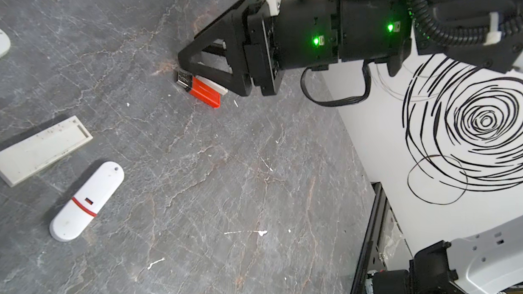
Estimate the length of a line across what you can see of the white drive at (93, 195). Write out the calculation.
Real size ≈ 6.1 cm
Endpoints: (55, 239), (119, 166)
Size in pixels = √((119 − 55)² + (239 − 166)²) = 97 px
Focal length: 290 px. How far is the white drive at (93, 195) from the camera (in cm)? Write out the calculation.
Distance from the camera = focal length × real size ÷ size in pixels = 290 × 6.1 ÷ 97 = 18.2 cm
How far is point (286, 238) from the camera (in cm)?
35.6
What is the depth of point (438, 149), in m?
0.634
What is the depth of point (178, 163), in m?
0.260
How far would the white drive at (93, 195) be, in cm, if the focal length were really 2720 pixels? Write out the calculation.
Distance from the camera = focal length × real size ÷ size in pixels = 2720 × 6.1 ÷ 97 = 171.1 cm
